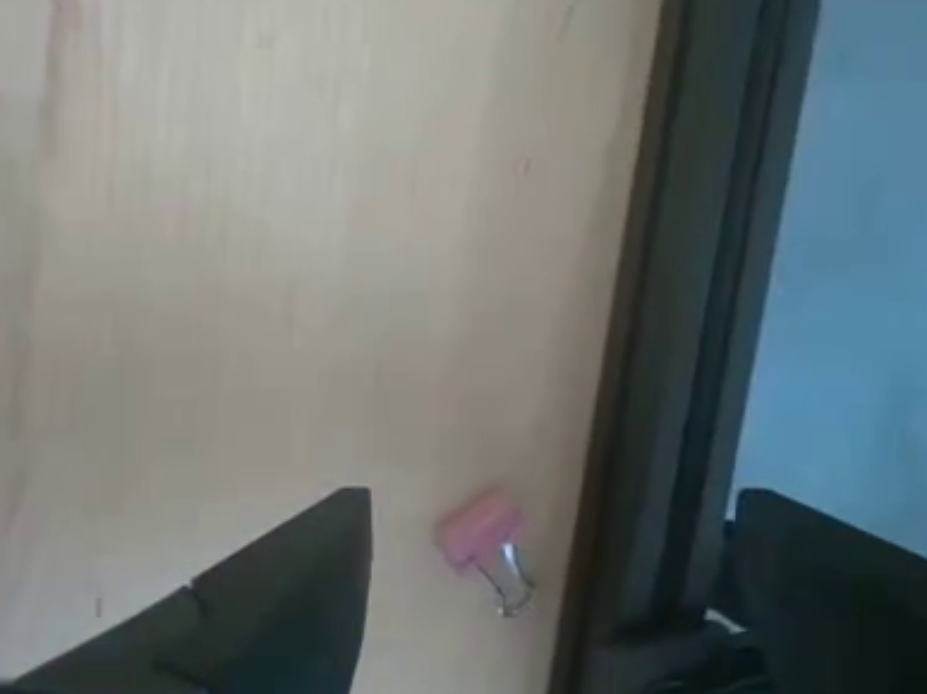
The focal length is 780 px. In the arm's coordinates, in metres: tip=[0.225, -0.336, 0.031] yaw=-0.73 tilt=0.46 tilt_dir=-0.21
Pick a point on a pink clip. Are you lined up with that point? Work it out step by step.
Pink clip: pixel (487, 542)
Spot straight below the gripper: (441, 469)
Error right in the picture ≈ 0.009 m
Error up in the picture ≈ -0.015 m
Picture right, in the arm's axes = (cos(yaw), sin(yaw)) = (cos(-0.73), sin(-0.73)) = (0.745, -0.667)
Picture up, in the arm's axes = (-sin(yaw), cos(yaw)) = (0.667, 0.745)
Move = error right × picture right + error up × picture up = 0.009 × (0.745, -0.667) + (-0.015) × (0.667, 0.745) = (-0.003, -0.017) m
Goal = tip + move = (0.225, -0.336) + (-0.003, -0.017) = (0.222, -0.353) m
Distance to move = √((-0.003)² + (-0.017)²) = 0.017 m
Lined up (within 0.02 m)? 0.017 < 0.02, so yes
